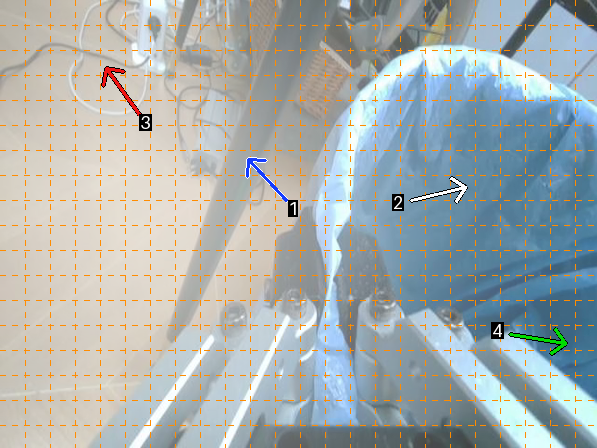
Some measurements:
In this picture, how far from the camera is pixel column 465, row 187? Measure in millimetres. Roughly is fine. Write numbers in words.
one hundred eighty-four millimetres
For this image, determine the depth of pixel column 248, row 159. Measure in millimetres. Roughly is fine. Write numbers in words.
three hundred fifty-three millimetres
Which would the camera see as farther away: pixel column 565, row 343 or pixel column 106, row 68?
pixel column 106, row 68
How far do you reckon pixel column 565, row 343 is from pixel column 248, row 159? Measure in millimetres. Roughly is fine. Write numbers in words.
three hundred millimetres
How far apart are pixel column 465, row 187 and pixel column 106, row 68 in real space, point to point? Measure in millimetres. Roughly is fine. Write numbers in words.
one thousand thirty-three millimetres
